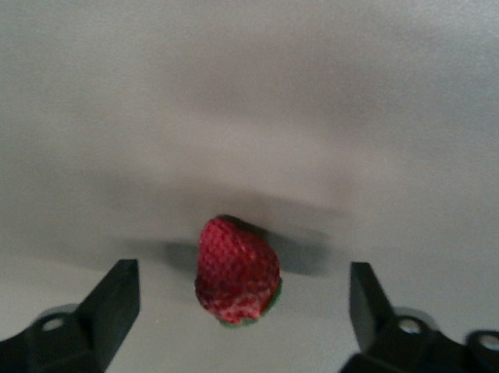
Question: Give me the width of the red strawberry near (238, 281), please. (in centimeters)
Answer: 3.3 cm

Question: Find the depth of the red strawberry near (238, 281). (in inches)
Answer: 5.4 in

